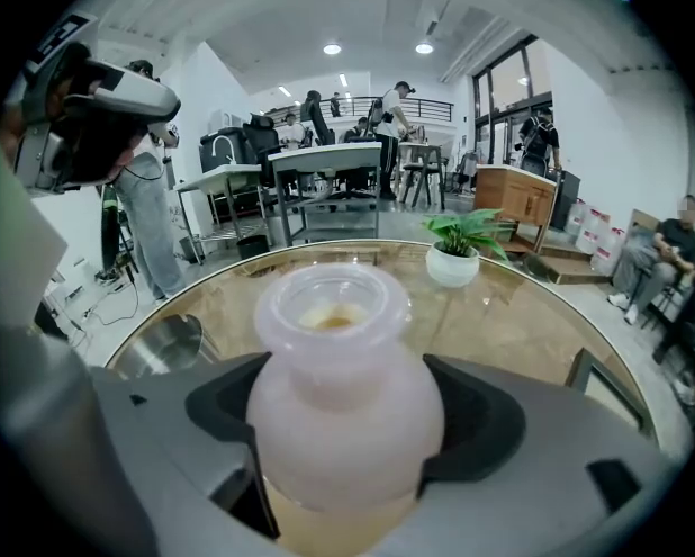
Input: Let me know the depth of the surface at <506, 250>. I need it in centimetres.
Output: 109.0
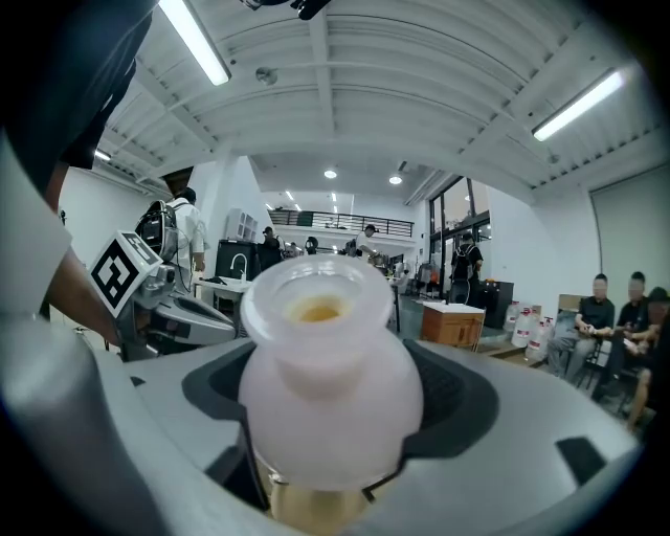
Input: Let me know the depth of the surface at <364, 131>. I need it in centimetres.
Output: 162.5
